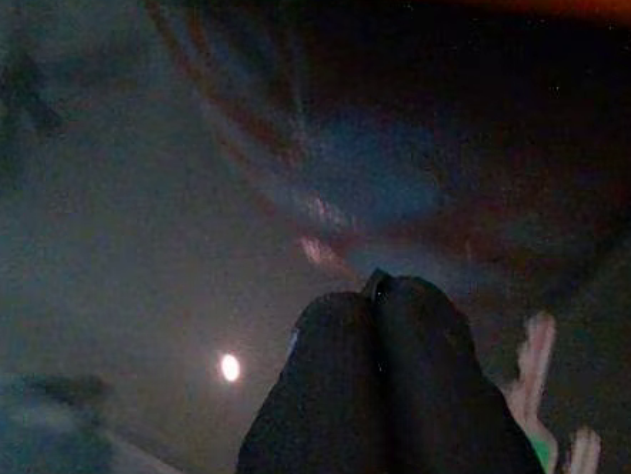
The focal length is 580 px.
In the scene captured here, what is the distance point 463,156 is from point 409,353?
13.0 centimetres

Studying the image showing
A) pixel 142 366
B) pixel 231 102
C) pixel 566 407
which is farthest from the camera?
pixel 231 102

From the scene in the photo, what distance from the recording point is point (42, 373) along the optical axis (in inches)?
6.99

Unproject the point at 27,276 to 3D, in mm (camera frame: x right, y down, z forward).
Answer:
(-96, 13, 193)

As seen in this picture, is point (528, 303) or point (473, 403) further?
point (528, 303)

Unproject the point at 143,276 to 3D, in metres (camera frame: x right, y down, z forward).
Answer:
(-0.056, 0.013, 0.187)

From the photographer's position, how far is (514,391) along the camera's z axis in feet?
0.503

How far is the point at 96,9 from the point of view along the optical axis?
0.244 m

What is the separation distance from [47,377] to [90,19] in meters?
0.149

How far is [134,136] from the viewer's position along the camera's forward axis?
0.698ft

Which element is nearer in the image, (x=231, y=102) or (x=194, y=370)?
(x=194, y=370)

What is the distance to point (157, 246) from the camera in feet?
0.628

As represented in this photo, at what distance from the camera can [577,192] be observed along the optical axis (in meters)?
0.180

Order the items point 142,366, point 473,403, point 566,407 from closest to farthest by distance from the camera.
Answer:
1. point 473,403
2. point 566,407
3. point 142,366

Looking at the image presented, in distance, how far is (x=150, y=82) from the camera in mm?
223

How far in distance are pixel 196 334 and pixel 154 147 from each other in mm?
74

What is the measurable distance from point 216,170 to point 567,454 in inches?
5.44

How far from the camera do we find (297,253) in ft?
0.602

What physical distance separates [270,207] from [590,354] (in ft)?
0.347

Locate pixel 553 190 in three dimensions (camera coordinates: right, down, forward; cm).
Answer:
(7.5, -1.5, 18.1)

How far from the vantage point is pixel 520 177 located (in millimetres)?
185

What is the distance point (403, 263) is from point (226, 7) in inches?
5.17

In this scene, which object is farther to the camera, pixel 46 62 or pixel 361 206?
pixel 46 62
